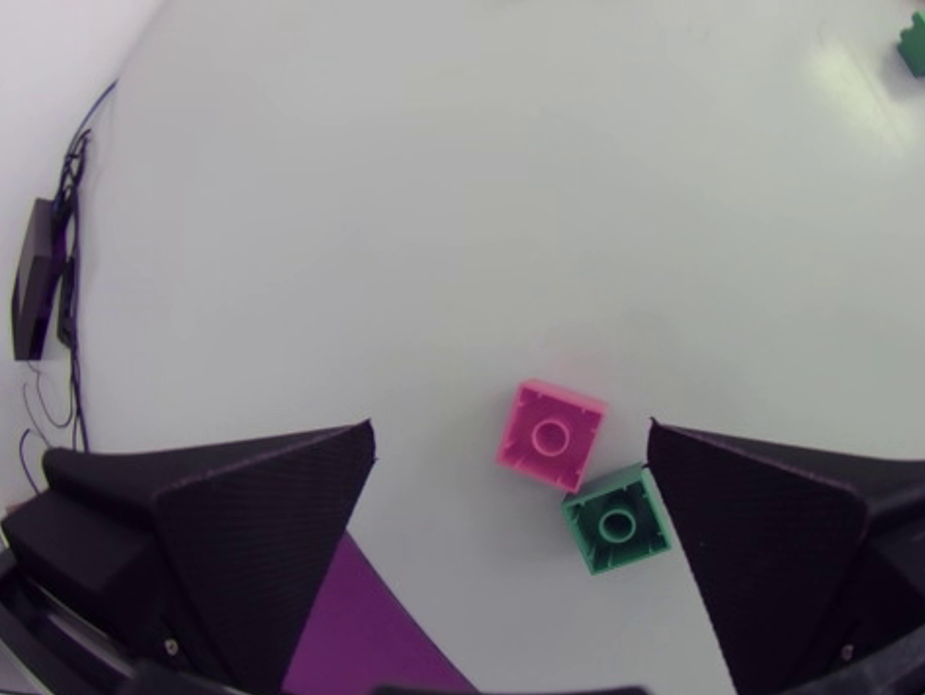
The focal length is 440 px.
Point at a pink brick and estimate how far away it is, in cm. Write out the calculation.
Position in the image: (556, 414)
Edges: (509, 420), (591, 448)
Span in pixels = √((591 − 509)² + (448 − 420)²) = 87 px
Physical span ≈ 3.1 cm
Depth = focal length × physical span / span in pixels = 440 × 3.1 / 87 = 15.7 cm
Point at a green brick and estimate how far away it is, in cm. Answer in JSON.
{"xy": [613, 511], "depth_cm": 14.2}
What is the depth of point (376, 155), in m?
0.201
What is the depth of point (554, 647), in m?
0.168
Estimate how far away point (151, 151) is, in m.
0.279
